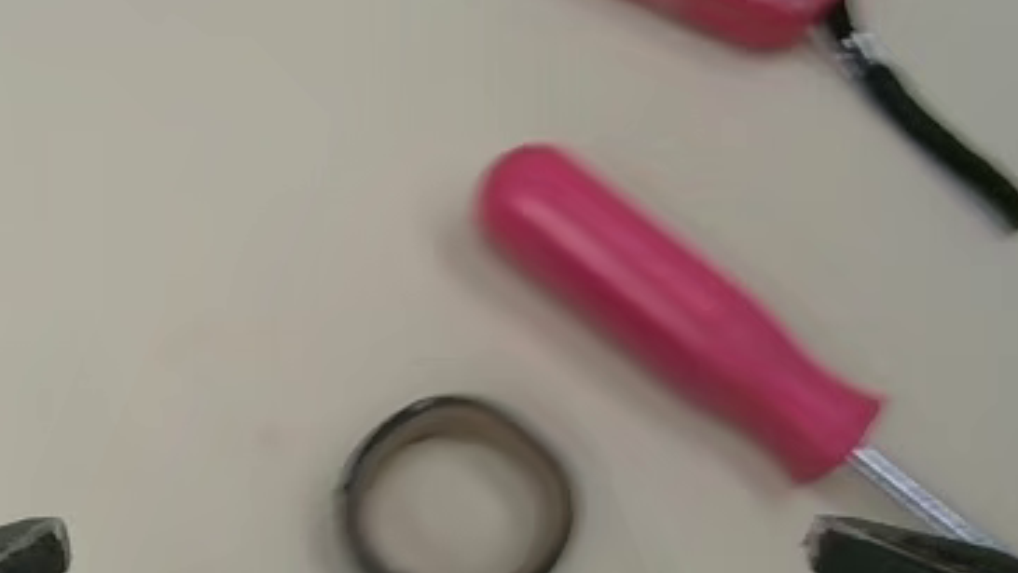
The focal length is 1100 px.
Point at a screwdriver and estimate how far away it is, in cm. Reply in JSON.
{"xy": [577, 236], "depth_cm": 20.6}
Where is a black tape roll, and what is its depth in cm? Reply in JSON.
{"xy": [434, 417], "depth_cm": 21.1}
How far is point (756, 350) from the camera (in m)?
0.20
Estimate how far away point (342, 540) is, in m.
0.21
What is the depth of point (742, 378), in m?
0.20
